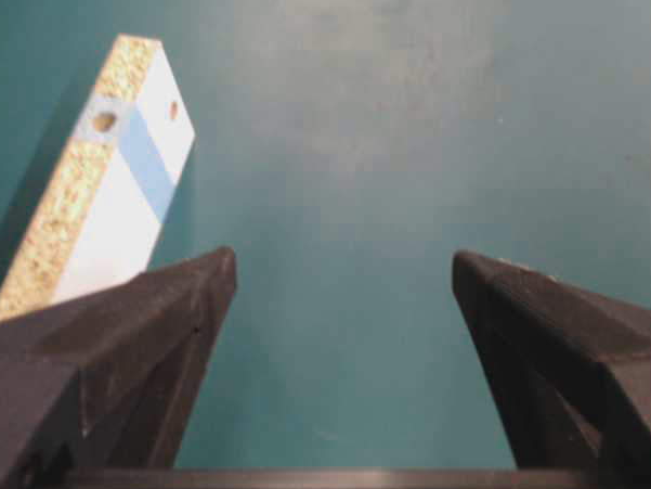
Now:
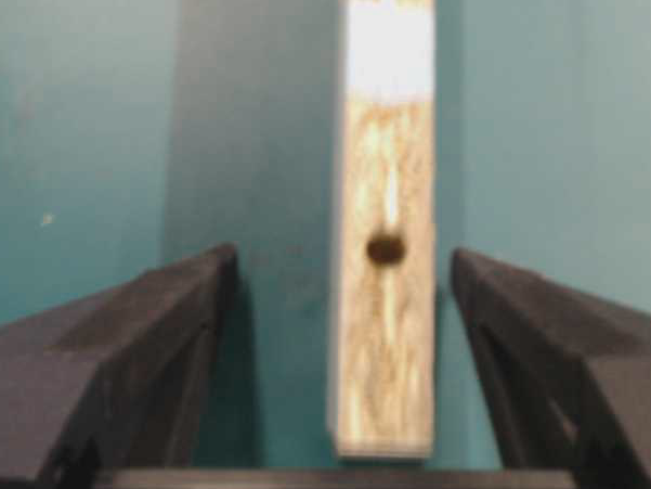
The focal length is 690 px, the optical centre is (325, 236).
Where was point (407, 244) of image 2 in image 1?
out of view
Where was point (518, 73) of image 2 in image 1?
out of view
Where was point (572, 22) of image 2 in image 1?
out of view
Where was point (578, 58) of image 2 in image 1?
out of view
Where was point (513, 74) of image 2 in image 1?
out of view
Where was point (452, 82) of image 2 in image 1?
out of view
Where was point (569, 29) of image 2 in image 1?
out of view
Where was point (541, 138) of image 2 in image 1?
out of view
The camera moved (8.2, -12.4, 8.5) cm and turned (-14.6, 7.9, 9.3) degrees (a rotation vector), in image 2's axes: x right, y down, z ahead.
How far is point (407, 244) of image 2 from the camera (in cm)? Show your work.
In image 1: out of view, so can't triangulate
Depth by eye ≈ 14.0 cm
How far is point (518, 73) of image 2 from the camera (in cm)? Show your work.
In image 1: out of view, so can't triangulate
Depth by eye ≈ 21.1 cm
